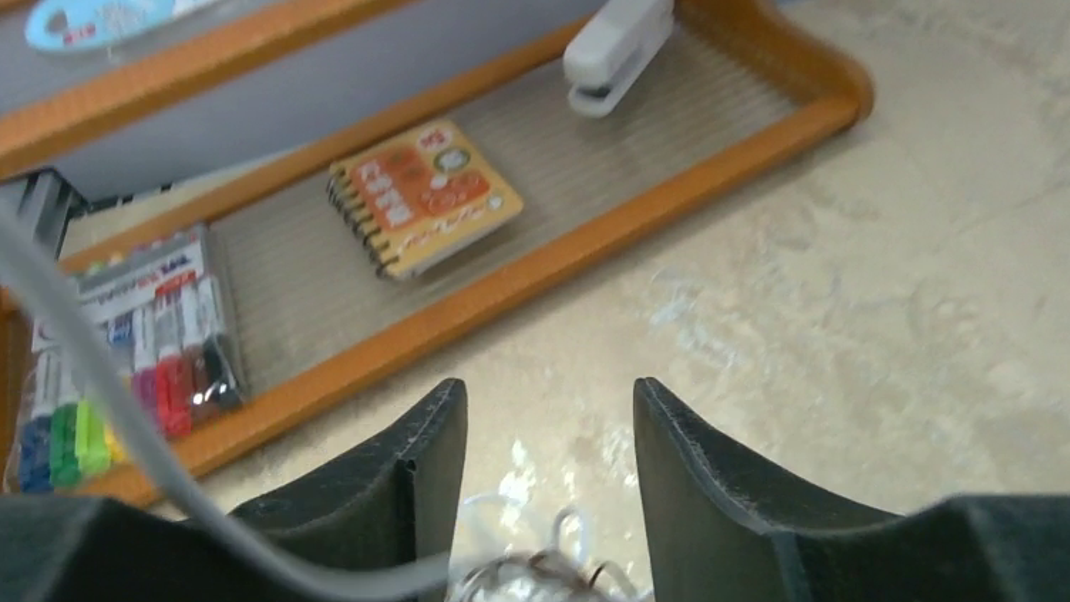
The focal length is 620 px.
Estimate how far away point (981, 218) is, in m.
0.316
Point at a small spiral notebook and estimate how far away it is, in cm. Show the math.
Position in the image: (424, 198)
Opposite edges: (354, 231), (483, 156)
Span in pixels = sqrt((483 - 354)^2 + (231 - 156)^2) = 149 px
Actual span ≈ 8.5 cm
Distance = focal length * actual span / span in pixels = 620 * 8.5 / 149 = 35.4 cm
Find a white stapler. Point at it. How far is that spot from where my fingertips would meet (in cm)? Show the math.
Where the fingertips would meet: at (548, 389), depth ≈ 15.0 cm
White stapler: at (616, 44), depth ≈ 35.6 cm
Ahead = object depth - fingertip depth = 35.6 - 15.0 = 20.6 cm
Right of the fingertips ≈ 3.7 cm
Down from the fingertips ≈ -17.8 cm
Straight-line distance = sqrt(ahead^2 + right^2 + down^2) = sqrt(20.6^2 + 3.7^2 + (-17.8)^2) = 27.5 cm
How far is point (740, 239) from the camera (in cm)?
33.0
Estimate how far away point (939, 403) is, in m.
0.264
